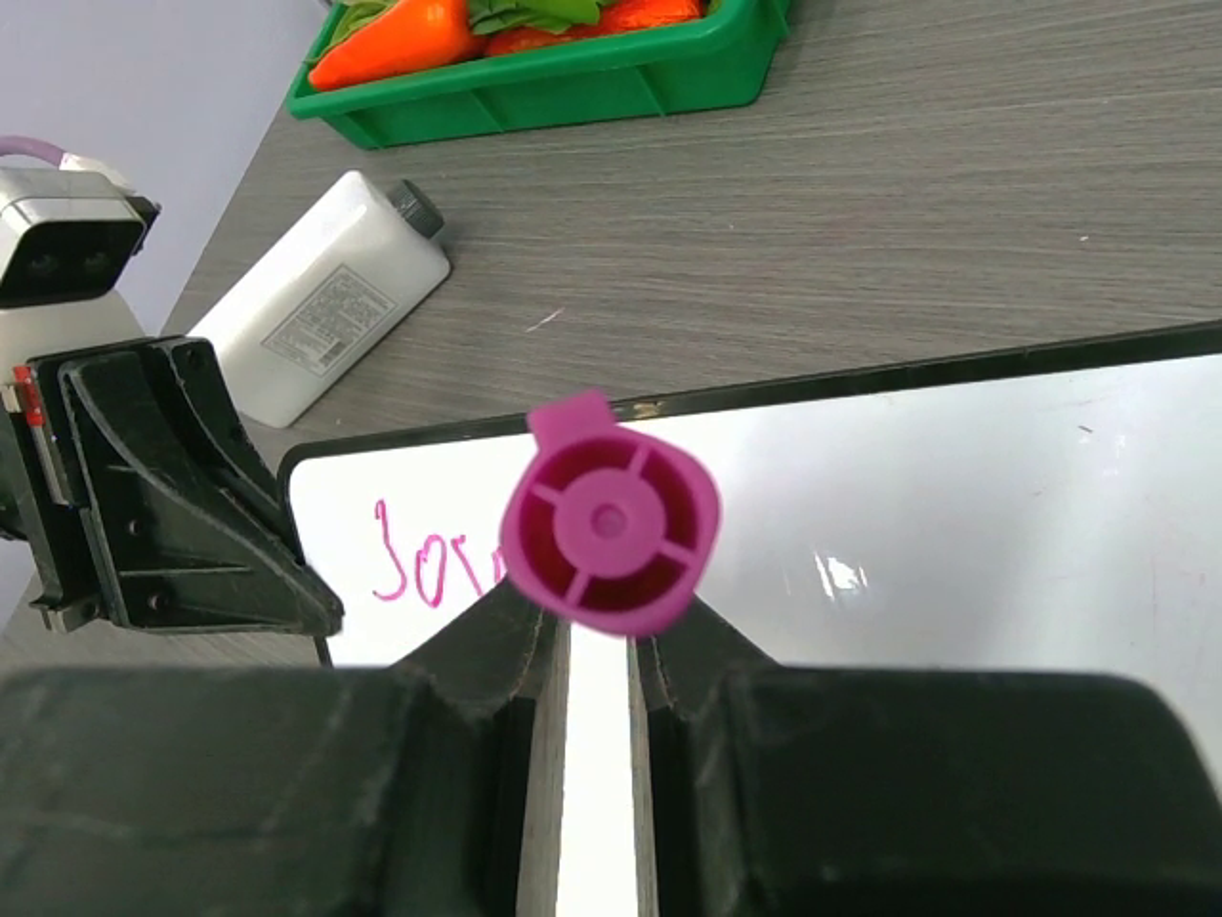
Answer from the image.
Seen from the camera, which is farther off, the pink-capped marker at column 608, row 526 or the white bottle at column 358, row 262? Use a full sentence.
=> Seen from the camera, of the pink-capped marker at column 608, row 526 and the white bottle at column 358, row 262 the further one is the white bottle.
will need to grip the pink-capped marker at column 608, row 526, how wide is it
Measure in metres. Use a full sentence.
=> The span of the pink-capped marker at column 608, row 526 from edge to edge is 0.018 metres.
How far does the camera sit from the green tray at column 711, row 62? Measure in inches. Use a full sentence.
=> The green tray at column 711, row 62 sits 14.5 inches from the camera.
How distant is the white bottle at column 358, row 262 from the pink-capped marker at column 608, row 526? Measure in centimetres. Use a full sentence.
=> A string stretched from the pink-capped marker at column 608, row 526 to the white bottle at column 358, row 262 would measure 41.4 centimetres.
